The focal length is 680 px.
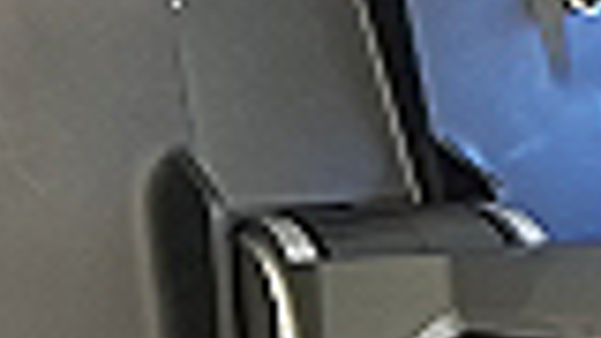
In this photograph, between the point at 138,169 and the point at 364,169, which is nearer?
the point at 138,169

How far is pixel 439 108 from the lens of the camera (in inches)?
21.70

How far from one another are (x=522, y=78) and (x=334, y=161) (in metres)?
0.177

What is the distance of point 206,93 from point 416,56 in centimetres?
16.8

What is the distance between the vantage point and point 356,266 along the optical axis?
0.323 meters

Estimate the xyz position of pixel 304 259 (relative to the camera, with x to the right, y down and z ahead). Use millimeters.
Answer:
(1, 47, 359)

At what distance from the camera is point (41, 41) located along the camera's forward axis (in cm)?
41.7

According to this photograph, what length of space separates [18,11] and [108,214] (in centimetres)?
14.1

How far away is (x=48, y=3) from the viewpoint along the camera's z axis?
1.397 feet

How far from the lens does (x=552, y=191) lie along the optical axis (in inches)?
22.86

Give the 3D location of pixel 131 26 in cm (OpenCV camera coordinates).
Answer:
(-11.1, -9.4, 44.7)

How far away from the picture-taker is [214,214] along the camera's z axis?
38.8 cm

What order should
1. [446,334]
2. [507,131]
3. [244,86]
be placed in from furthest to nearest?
1. [507,131]
2. [244,86]
3. [446,334]

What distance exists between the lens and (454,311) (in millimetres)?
284

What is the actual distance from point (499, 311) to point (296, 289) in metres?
0.112

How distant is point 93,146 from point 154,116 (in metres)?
0.045

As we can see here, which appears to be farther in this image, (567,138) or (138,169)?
(567,138)

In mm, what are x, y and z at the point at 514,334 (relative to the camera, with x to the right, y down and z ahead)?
(77, 61, 264)

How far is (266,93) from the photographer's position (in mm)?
520

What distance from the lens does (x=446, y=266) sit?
287mm

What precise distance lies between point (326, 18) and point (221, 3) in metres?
0.090

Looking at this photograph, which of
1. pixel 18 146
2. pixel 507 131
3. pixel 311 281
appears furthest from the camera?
pixel 507 131

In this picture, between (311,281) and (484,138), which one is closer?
(311,281)
